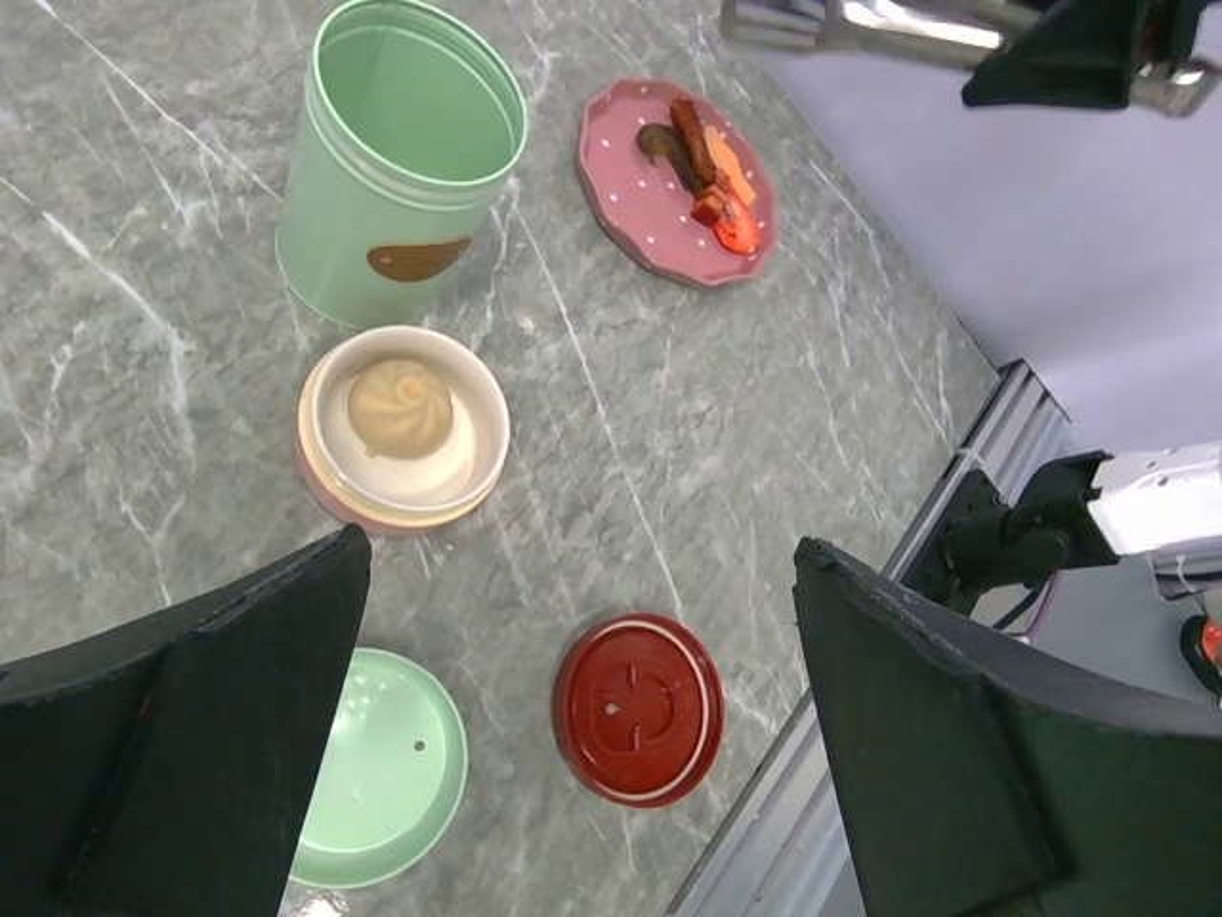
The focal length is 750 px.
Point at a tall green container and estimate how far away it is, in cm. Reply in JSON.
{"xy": [409, 144], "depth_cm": 43.7}
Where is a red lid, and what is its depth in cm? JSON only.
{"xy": [638, 686], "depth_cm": 48.0}
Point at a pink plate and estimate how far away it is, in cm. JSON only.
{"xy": [638, 199], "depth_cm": 60.5}
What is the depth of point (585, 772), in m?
0.442
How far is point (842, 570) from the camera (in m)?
0.123
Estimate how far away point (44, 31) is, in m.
0.430
